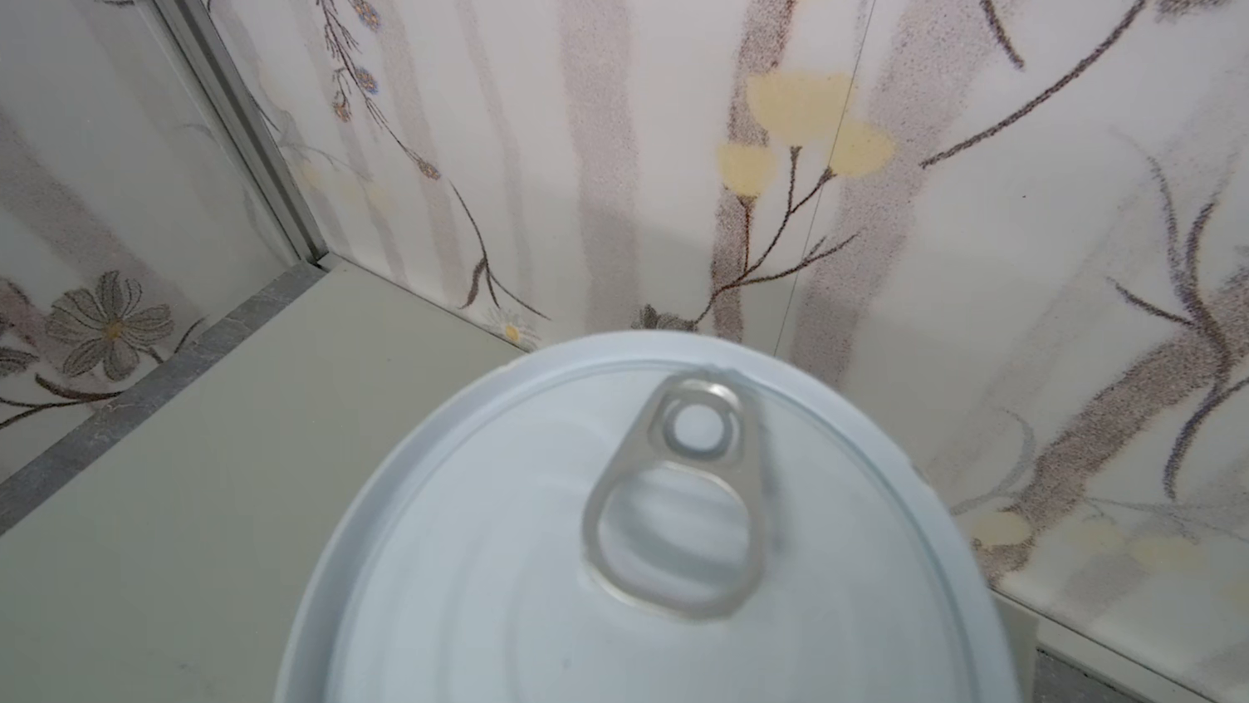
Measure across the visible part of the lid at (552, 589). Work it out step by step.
Actual span ≈ 7.5 cm
Opposite edges: (307, 589), (986, 589)
Span in pixels = 986 - 307 = 679 px
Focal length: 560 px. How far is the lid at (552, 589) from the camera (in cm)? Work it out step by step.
Depth = focal length * actual span / span in pixels = 560 * 7.5 / 679 = 6.2 cm
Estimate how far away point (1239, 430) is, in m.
0.32
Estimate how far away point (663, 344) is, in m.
0.09
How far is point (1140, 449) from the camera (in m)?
0.35
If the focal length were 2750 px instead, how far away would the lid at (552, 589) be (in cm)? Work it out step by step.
Depth = focal length * actual span / span in pixels = 2750 * 7.5 / 679 = 30.4 cm
